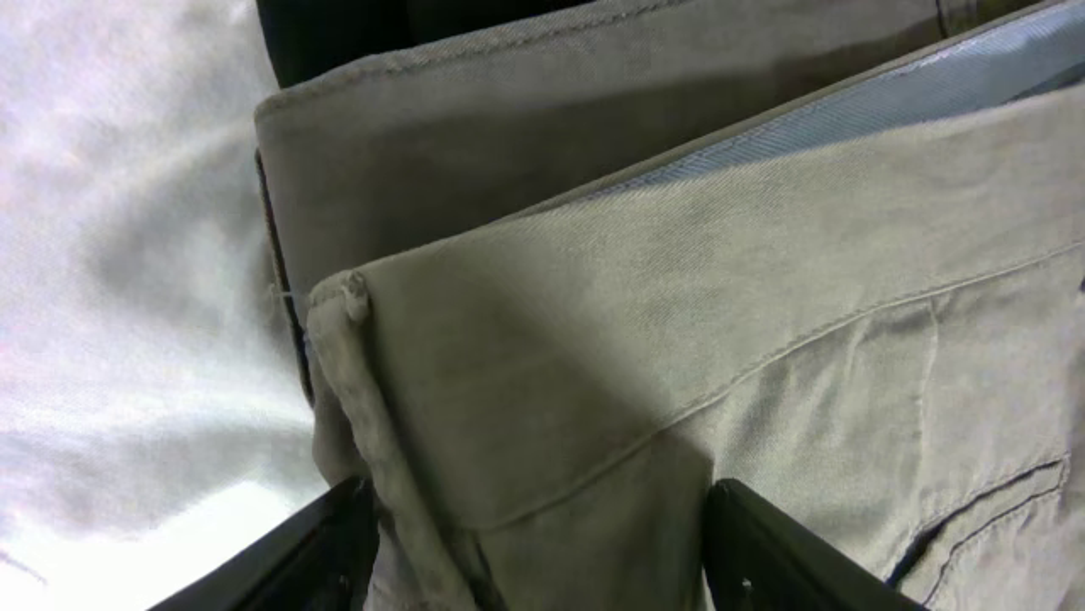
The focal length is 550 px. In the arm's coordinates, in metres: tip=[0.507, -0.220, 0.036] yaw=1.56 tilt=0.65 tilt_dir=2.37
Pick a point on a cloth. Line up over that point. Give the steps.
Cloth: pixel (789, 323)
Going straight down, the gripper lands at: (536, 505)
Gap right in the image ≈ 0.044 m
Gap up in the image ≈ 0.031 m
Image right, in the arm's axes = (cos(yaw), sin(yaw)) = (cos(1.56), sin(1.56)) = (0.011, 1.000)
Image up, in the arm's axes = (-sin(yaw), cos(yaw)) = (-1.000, 0.011)
Move = gap right * image right + gap up * image up = 0.044 * (0.011, 1.000) + 0.031 * (-1.000, 0.011) = (-0.031, 0.044) m
New position = tip + move = (0.507, -0.220) + (-0.031, 0.044) = (0.476, -0.176) m
Length of the move = sqrt((-0.031)^2 + 0.044^2) = 0.054 m
Lined up to begin with (within 0.02 m)? 0.054 >= 0.02, so no
